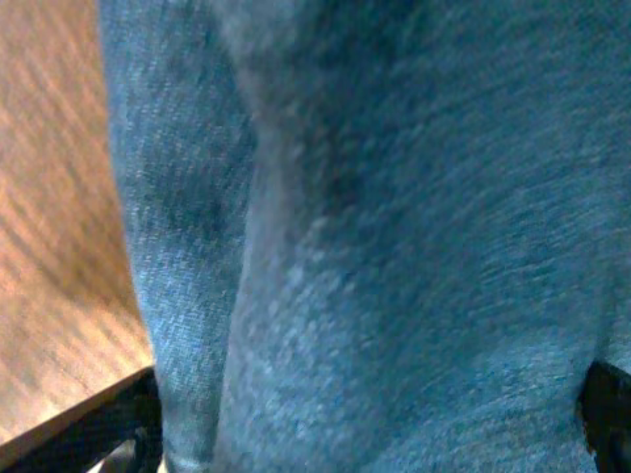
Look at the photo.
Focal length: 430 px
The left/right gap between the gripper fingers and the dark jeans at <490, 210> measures 24 mm to the right.
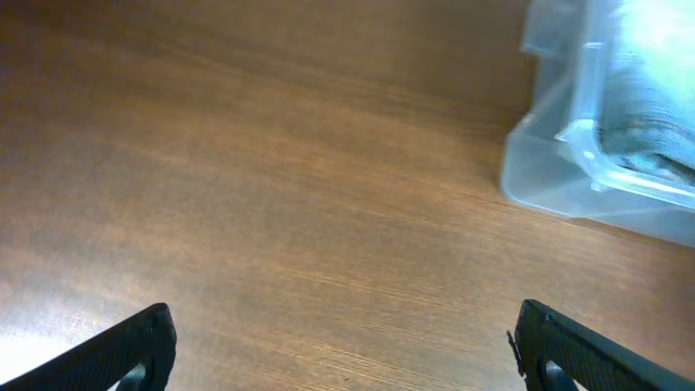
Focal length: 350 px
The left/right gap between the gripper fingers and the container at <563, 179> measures 155 mm to the right.
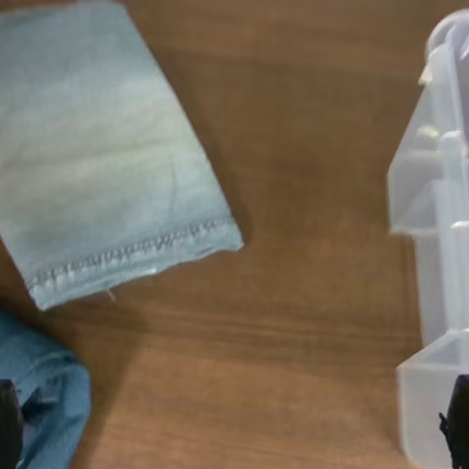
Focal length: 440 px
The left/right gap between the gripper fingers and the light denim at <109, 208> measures 91 mm to the left.
